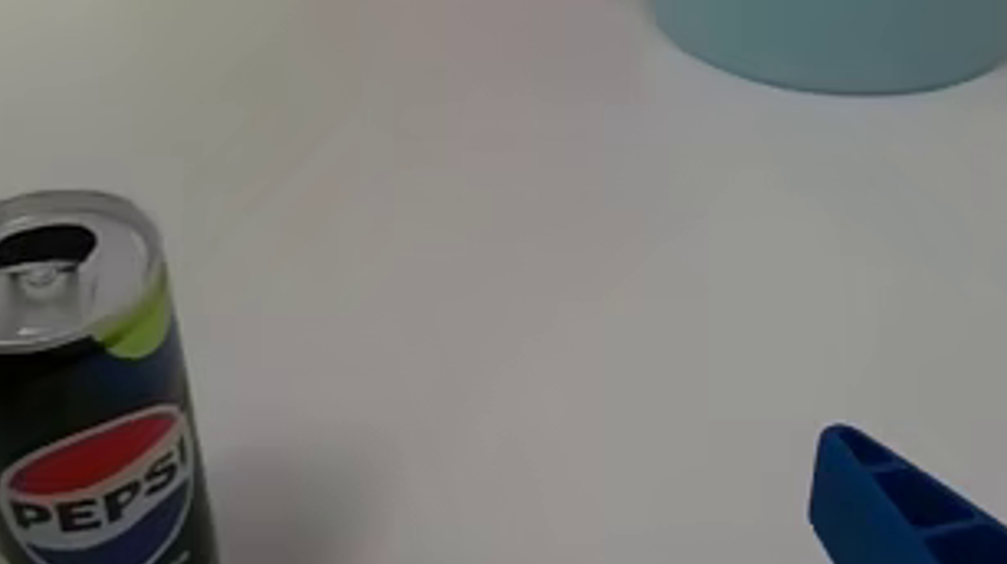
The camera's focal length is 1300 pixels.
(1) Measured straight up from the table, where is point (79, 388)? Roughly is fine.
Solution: 9 centimeters
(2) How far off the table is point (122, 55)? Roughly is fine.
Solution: 0 centimeters
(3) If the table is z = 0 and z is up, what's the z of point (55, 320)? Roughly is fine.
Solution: 10 centimeters
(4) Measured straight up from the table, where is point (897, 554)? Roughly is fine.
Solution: 16 centimeters
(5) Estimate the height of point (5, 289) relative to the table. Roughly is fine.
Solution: 10 centimeters
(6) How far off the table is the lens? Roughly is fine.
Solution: 27 centimeters
